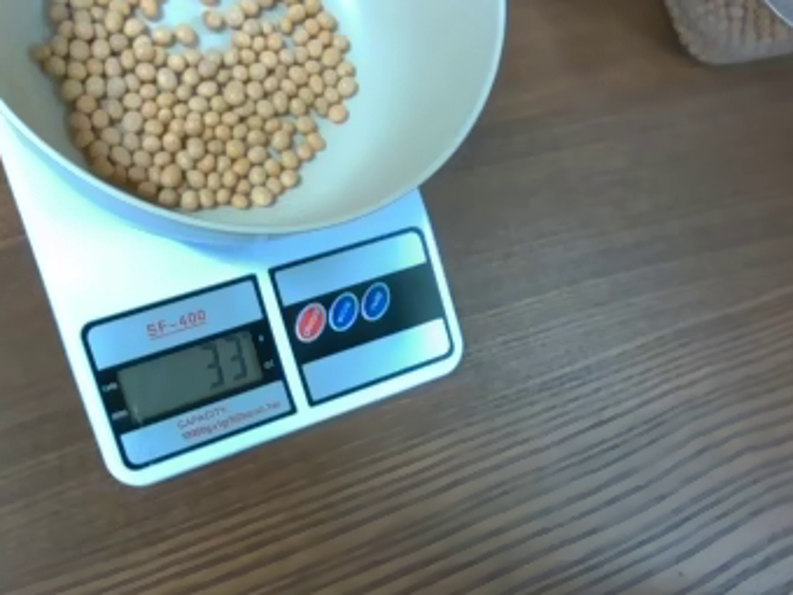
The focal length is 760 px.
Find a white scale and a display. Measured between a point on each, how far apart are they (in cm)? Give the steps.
White scale: pixel (236, 341), depth ~ 28.6 cm
Display: pixel (199, 372), depth ~ 28.2 cm
Offset across the image ~ 1.8 cm
Depth offset = 28.6 - 28.2 = 0.4 cm
Straight-line distance = sqrt(offset across the image**2 + depth offset**2) = sqrt(1.8**2 + 0.4**2) = 1.8 cm
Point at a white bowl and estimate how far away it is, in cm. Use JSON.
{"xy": [423, 8], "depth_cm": 26.6}
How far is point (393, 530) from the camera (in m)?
0.316
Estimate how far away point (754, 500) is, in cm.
37.0
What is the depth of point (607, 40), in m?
0.374
